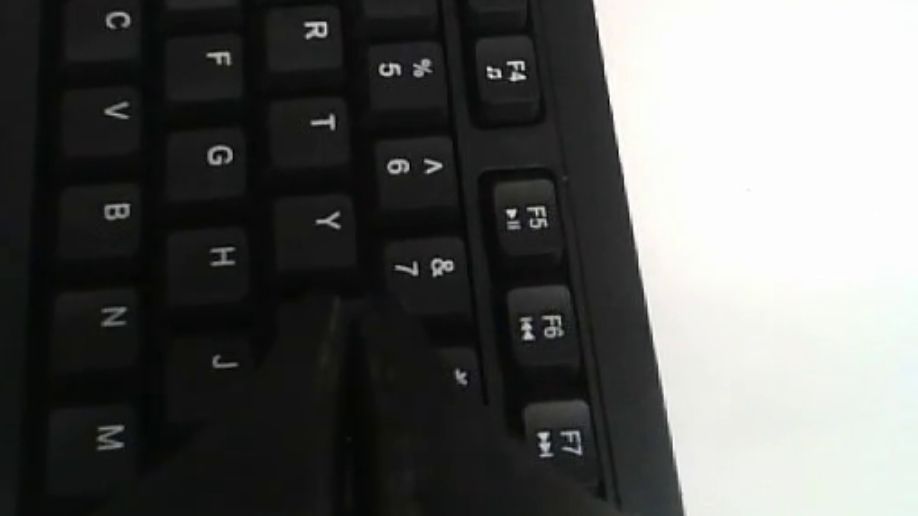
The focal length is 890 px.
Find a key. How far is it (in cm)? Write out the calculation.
Position in the image: (507, 83)
Endpoints: (503, 36), (511, 122)
Span in the image = √((511 − 503)² + (122 − 36)²) = 86 px
Actual span ≈ 1.6 cm
Depth = focal length × actual span ÷ span in the image = 890 × 1.6 ÷ 86 = 16.6 cm
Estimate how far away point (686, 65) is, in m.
0.191
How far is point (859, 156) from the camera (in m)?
0.186
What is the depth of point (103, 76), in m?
0.167
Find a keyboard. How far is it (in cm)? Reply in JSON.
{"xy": [235, 33], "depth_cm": 17.0}
